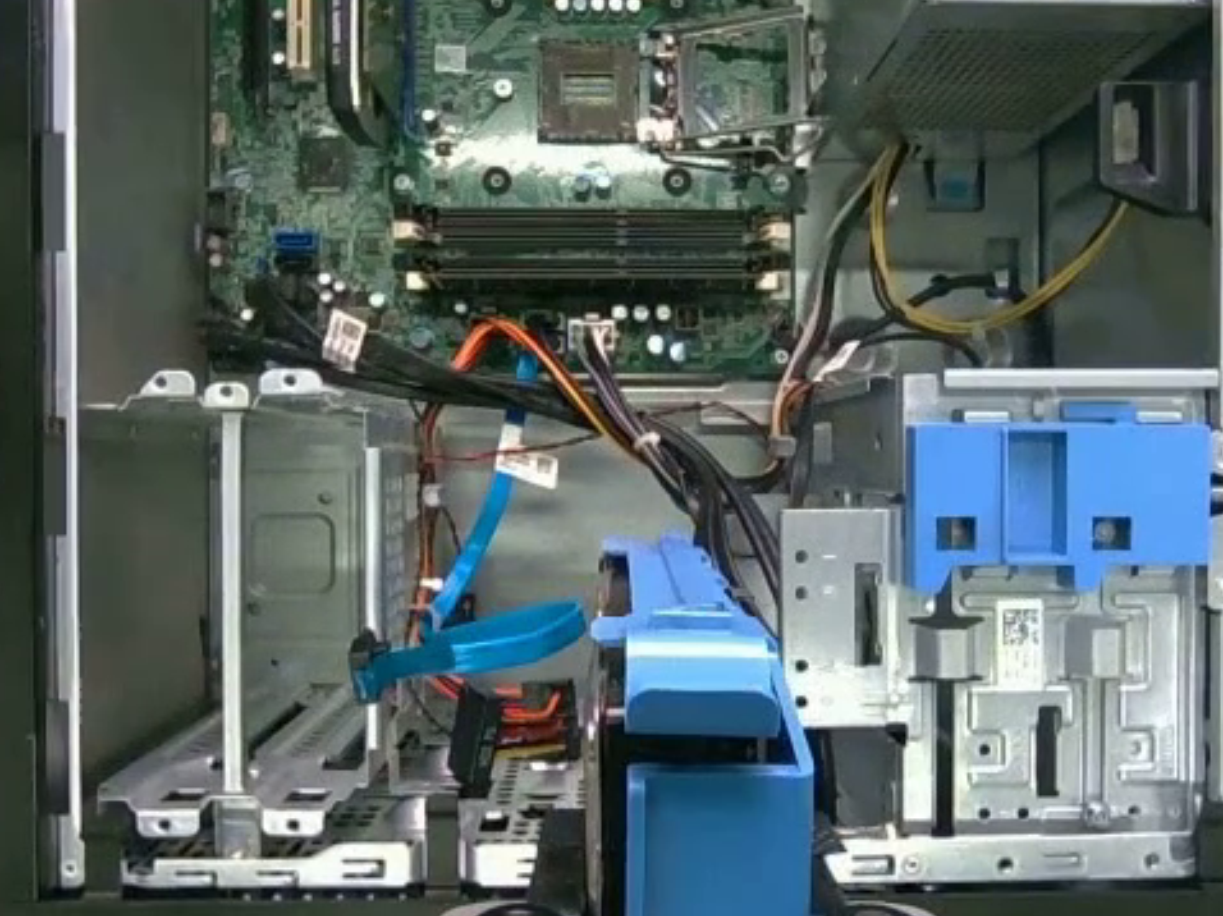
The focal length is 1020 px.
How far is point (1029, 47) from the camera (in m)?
0.31
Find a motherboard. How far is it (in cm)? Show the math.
Position in the image: (512, 83)
Edges: (210, 98), (806, 109)
Span in pixels = sqrt((806 - 210)^2 + (109 - 98)^2) = 596 px
Physical span: about 24.4 cm
Distance from the camera = focal length * physical span / span in pixels = 1020 * 24.4 / 596 = 41.8 cm
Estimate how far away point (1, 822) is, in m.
0.26
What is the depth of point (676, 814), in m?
0.11
